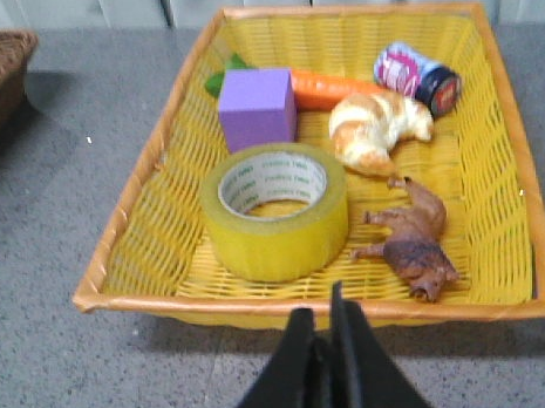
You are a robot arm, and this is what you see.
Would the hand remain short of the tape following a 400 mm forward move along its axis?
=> no
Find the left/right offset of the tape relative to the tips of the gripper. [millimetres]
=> 42 mm left
